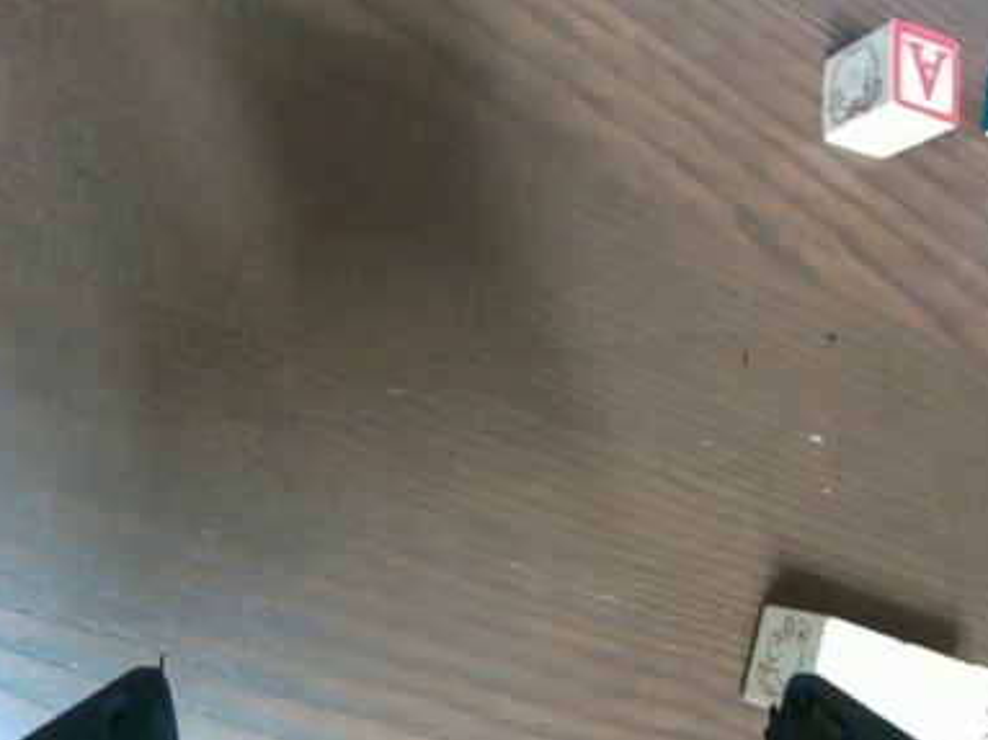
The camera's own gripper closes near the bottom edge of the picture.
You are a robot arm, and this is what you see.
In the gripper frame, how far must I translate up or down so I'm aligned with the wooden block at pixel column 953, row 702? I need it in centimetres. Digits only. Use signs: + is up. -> -11
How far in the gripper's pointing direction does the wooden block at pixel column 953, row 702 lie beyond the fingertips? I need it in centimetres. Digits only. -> 12
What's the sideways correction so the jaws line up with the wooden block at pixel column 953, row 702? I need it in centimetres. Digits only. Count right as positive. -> +14
